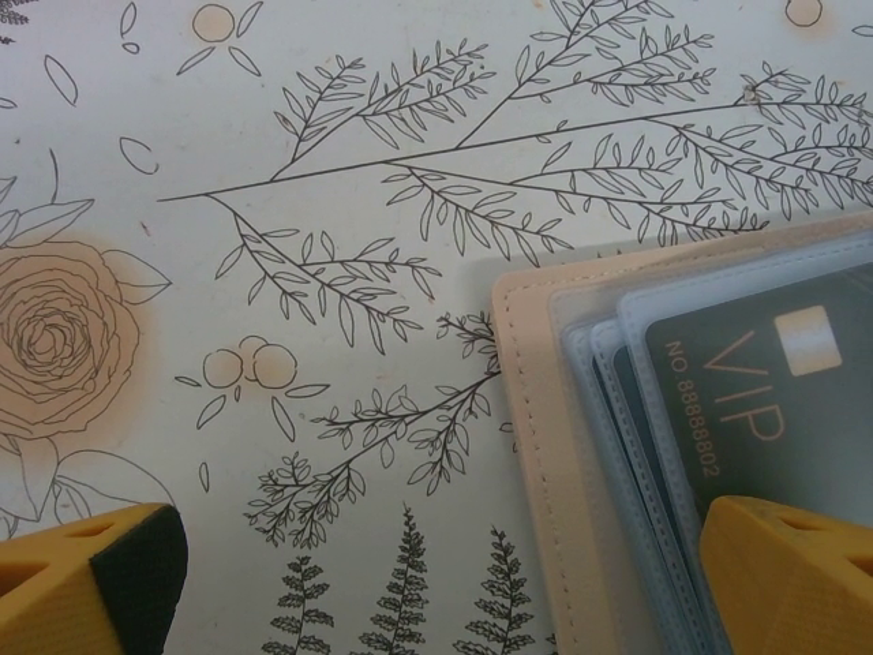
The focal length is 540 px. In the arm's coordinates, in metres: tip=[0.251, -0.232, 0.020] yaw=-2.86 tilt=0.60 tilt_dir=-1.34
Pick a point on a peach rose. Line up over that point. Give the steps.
Peach rose: pixel (68, 330)
Going straight down, the gripper lands at: (439, 512)
Gap right in the picture ≈ -0.077 m
Gap up in the picture ≈ 0.038 m
Picture right, in the arm's axes = (cos(yaw), sin(yaw)) = (cos(-2.86), sin(-2.86)) = (-0.961, -0.278)
Picture up, in the arm's axes = (-sin(yaw), cos(yaw)) = (0.278, -0.961)
Move = gap right · picture right + gap up · picture up = -0.077 · (-0.961, -0.278) + 0.038 · (0.278, -0.961) = (0.085, -0.015) m
Target = tip + move = (0.251, -0.232) + (0.085, -0.015) = (0.336, -0.247) m
Distance to move = √(0.085² + (-0.015)²) = 0.086 m
Lined up before moving (within 0.02 m)? 0.086 ≥ 0.02, so no
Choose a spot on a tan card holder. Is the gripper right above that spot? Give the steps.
Tan card holder: pixel (602, 617)
Going straight down, the gripper lands at: (439, 512)
Gap right in the picture ≈ 0.032 m
Gap up in the picture ≈ -0.021 m
Picture right, in the arm's axes = (cos(yaw), sin(yaw)) = (cos(-2.86), sin(-2.86)) = (-0.961, -0.278)
Picture up, in the arm's axes = (-sin(yaw), cos(yaw)) = (0.278, -0.961)
Move = gap right · picture right + gap up · picture up = 0.032 · (-0.961, -0.278) + (-0.021) · (0.278, -0.961) = (-0.037, 0.011) m
Target = tip + move = (0.251, -0.232) + (-0.037, 0.011) = (0.214, -0.221) m
Distance to move = √((-0.037)² + 0.011²) = 0.039 m
Lined up (within 0.02 m)? 0.039 ≥ 0.02, so no
